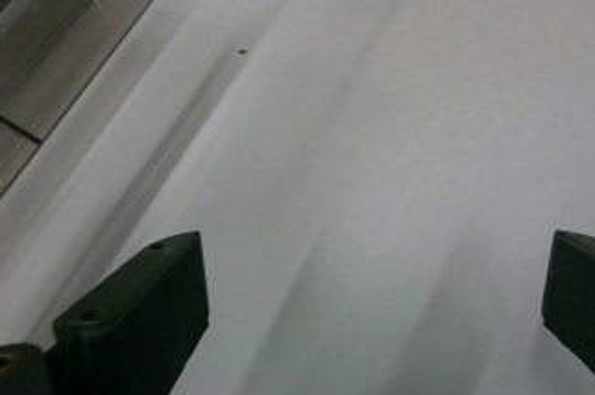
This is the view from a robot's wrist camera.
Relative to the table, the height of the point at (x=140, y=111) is 0.000 m.
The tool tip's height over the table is 0.020 m.
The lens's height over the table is 0.130 m.
